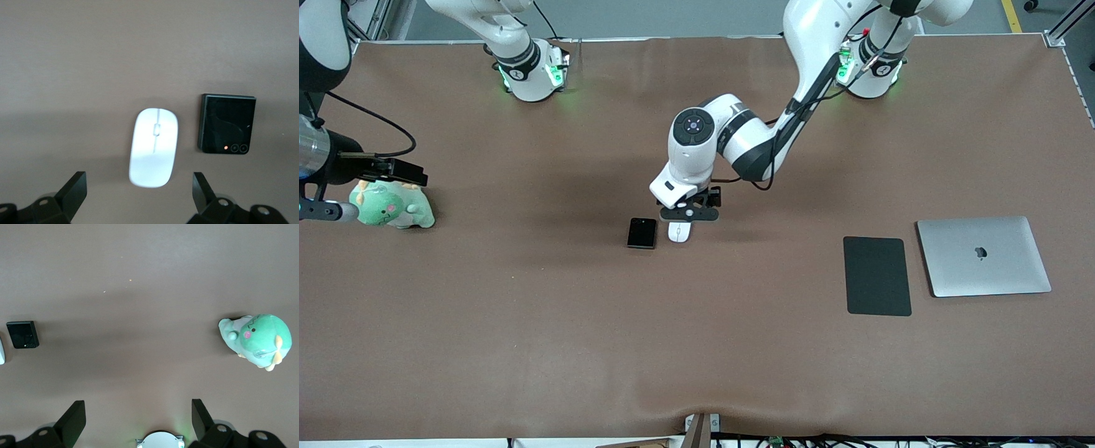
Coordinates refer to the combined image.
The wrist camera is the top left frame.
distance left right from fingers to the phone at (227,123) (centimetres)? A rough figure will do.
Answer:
right: 12 cm
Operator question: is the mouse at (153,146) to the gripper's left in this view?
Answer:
no
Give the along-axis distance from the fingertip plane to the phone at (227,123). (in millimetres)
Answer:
approx. 87 mm
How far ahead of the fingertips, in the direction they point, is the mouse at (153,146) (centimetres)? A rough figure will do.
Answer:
approx. 7 cm
